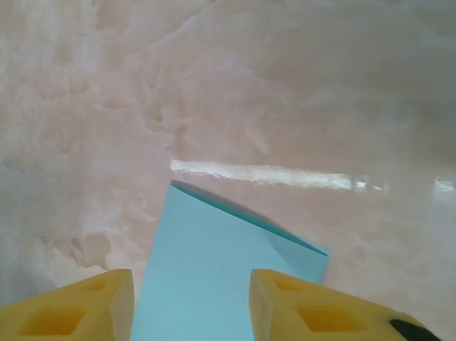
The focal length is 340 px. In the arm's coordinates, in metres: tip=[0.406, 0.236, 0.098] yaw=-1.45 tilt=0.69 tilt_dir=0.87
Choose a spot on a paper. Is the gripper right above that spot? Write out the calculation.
Paper: at (193, 315)
Spot straight below the gripper: (279, 231)
Gap right in the picture ≈ -0.053 m
Gap up in the picture ≈ -0.055 m
Picture right, in the arm's axes = (cos(yaw), sin(yaw)) = (cos(-1.45), sin(-1.45)) = (0.121, -0.993)
Picture up, in the arm's axes = (-sin(yaw), cos(yaw)) = (0.993, 0.121)
Move = gap right × picture right + gap up × picture up = -0.053 × (0.121, -0.993) + (-0.055) × (0.993, 0.121) = (-0.061, 0.046) m
Target = tip + move = (0.406, 0.236) + (-0.061, 0.046) = (0.345, 0.282) m
Length of the move = √((-0.061)² + 0.046²) = 0.076 m
Lined up (within 0.02 m)? 0.076 ≥ 0.02, so no
